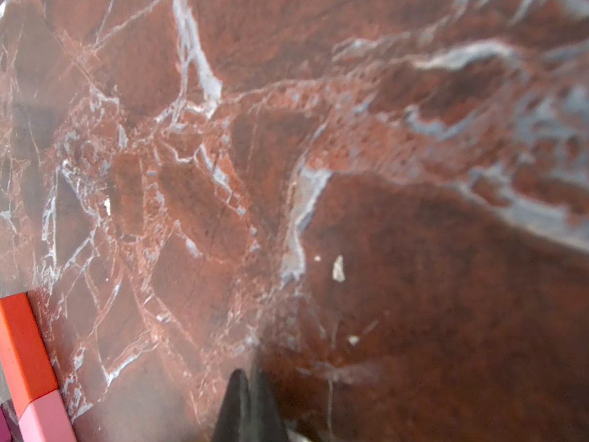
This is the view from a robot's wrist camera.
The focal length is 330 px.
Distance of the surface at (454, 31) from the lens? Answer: 6.6 cm
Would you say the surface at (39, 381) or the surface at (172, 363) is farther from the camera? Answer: The surface at (39, 381)
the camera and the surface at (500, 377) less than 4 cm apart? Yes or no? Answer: No
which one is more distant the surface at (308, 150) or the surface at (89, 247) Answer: The surface at (89, 247)
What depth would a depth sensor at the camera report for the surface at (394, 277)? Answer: 7.8 cm
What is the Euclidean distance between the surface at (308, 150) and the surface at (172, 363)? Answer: 9.0 cm
